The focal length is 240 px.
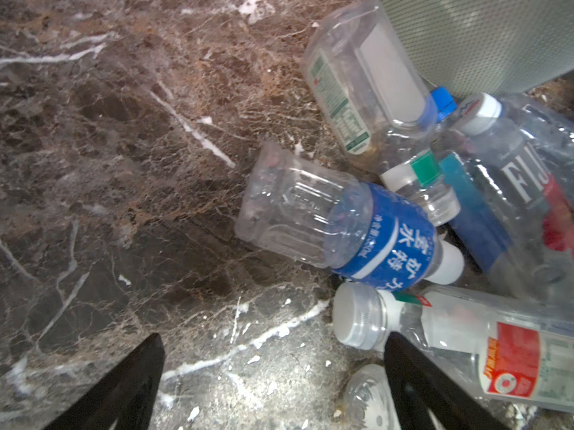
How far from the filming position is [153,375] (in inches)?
3.38

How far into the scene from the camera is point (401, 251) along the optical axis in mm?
148

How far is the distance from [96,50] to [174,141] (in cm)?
8.8

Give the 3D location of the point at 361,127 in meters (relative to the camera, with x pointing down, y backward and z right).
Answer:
(-0.060, -0.178, 0.053)

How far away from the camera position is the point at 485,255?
217 millimetres

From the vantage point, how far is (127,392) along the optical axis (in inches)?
2.75

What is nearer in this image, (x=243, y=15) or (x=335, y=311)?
(x=335, y=311)

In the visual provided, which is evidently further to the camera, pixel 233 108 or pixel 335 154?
pixel 335 154

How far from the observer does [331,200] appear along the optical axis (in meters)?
0.142

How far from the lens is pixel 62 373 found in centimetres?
14.5

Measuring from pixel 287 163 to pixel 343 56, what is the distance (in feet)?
0.304

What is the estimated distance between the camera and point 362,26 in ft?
0.560

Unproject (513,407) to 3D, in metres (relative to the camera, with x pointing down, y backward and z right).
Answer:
(0.160, -0.234, 0.201)

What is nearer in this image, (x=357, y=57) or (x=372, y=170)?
(x=357, y=57)

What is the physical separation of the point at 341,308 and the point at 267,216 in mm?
92

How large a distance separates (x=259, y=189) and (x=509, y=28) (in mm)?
214

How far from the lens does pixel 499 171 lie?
0.181 m
